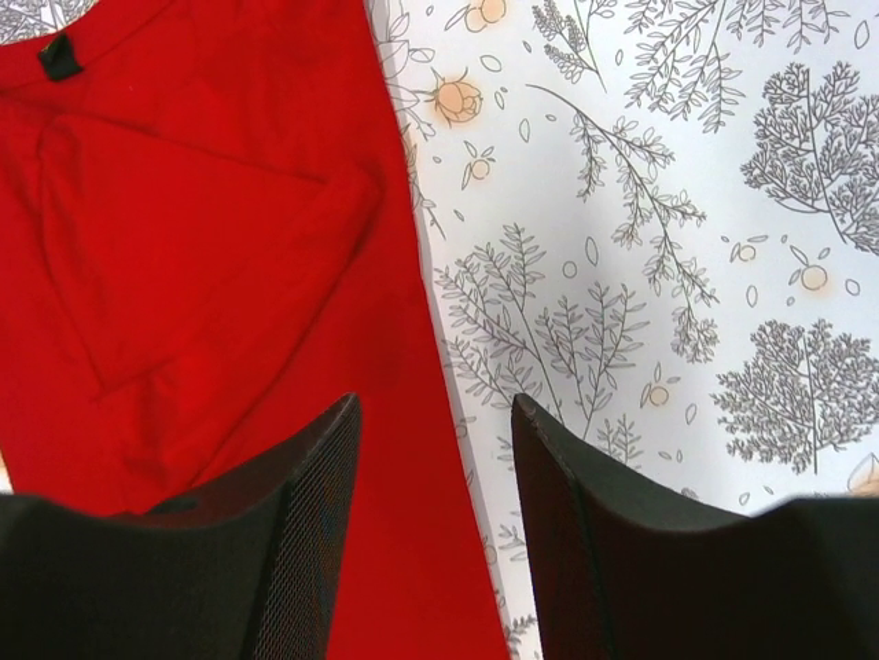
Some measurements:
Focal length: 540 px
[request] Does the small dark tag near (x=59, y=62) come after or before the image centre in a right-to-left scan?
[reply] After
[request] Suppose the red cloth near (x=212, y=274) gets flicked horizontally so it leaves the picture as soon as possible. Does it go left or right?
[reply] Left
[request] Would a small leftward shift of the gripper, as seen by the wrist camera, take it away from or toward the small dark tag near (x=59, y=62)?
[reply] Toward
